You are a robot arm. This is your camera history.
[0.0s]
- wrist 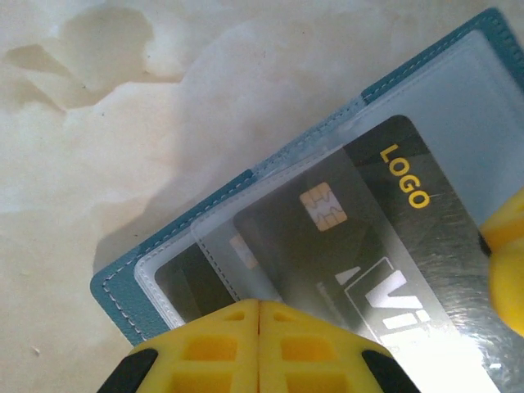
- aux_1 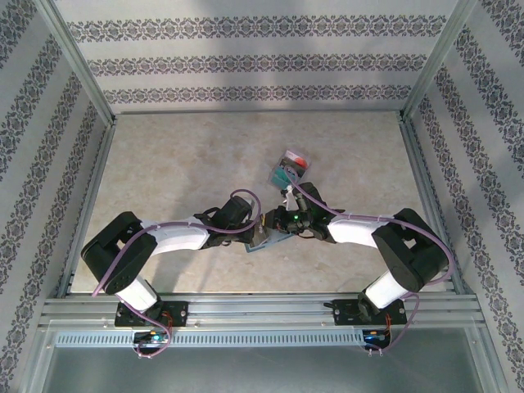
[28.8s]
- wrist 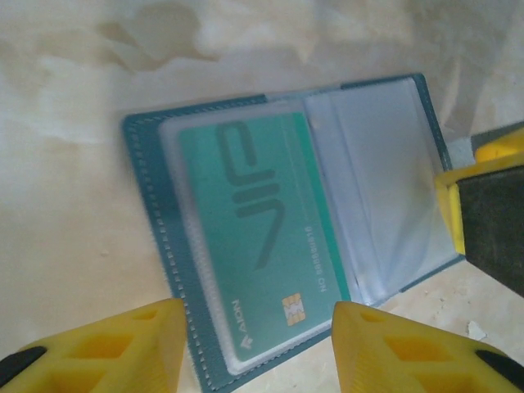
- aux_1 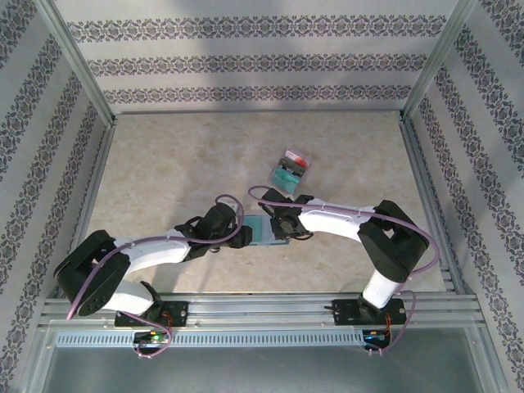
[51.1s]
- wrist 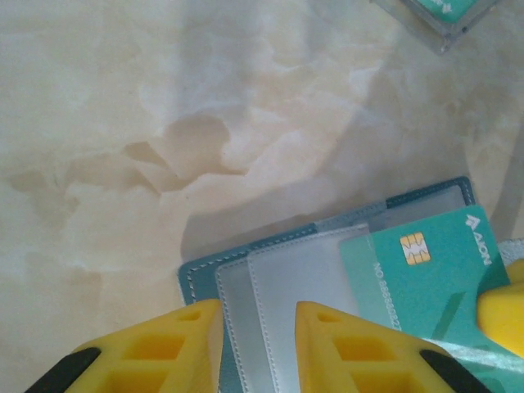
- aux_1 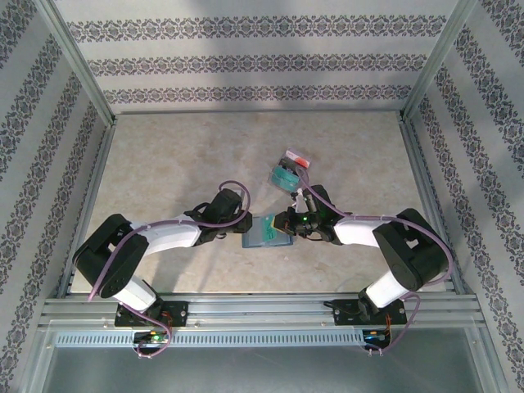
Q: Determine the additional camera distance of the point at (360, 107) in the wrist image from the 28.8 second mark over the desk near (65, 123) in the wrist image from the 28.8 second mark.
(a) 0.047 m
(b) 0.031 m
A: a
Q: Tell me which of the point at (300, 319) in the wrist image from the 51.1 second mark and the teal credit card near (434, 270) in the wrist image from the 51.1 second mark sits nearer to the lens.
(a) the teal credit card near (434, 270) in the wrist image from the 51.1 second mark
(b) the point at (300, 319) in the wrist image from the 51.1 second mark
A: b
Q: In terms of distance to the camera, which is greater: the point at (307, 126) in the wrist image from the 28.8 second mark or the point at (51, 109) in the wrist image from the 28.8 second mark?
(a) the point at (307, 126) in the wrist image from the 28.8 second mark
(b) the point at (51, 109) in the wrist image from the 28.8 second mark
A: a
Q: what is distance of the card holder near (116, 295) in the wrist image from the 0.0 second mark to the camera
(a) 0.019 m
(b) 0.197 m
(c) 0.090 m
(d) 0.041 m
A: c
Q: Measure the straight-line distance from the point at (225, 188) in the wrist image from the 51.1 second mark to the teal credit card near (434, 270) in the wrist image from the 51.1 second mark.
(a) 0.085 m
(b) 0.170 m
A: a
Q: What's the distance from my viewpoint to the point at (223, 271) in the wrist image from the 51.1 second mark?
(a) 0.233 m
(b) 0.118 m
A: b
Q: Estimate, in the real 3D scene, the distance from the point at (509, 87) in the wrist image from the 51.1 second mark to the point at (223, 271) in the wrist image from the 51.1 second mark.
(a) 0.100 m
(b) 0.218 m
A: b
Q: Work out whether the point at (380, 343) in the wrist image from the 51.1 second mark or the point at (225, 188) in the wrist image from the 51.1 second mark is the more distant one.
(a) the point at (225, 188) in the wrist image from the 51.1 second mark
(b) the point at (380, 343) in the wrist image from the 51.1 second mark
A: a
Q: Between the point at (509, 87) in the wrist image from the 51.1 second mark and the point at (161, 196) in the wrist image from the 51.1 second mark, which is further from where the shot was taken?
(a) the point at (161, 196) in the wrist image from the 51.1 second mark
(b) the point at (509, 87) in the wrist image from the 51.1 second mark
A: b
